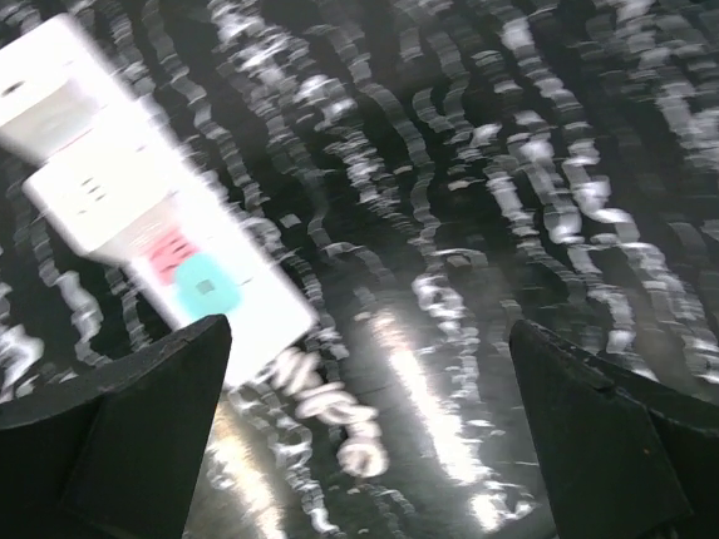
Q1. I'm wondering how far point column 629, row 321 is from point column 443, row 484. Give it in cm. Answer in JSON.
A1. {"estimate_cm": 20.7}

Q2. Give me the range from the camera to point column 678, row 142. Give it in cm. Answer in JSON.
A2. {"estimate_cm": 43.1}

Q3. Who's closer to the camera, point column 443, row 484 or point column 141, row 174? Answer in JSON.
A3. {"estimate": "point column 141, row 174"}

Q4. Give the 3D distance separating point column 141, row 174 and point column 136, row 456. Give it in cm. Answer in JSON.
A4. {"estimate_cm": 24.1}

Q5. Give an estimate of the distance between point column 635, row 19 and point column 403, row 152. Give it in cm. Answer in JSON.
A5. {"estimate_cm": 26.3}

